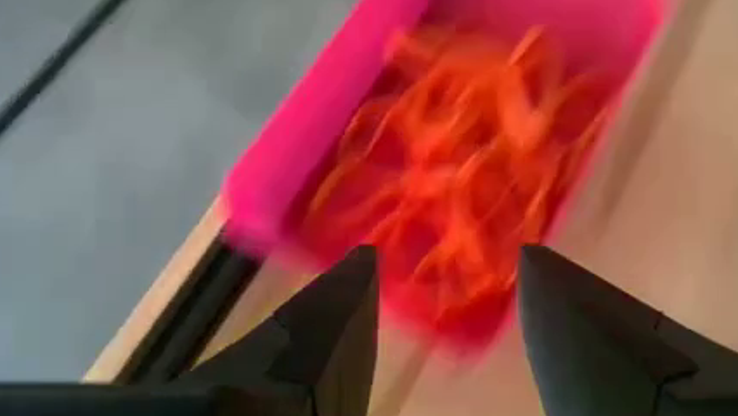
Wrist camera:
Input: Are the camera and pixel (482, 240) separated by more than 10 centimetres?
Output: yes
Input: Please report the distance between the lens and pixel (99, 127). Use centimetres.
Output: 147.0
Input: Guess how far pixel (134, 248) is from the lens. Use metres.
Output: 1.311
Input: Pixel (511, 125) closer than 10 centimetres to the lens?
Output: no
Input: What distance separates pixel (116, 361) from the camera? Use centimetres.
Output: 26.5
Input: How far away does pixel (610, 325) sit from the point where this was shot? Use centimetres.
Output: 7.1
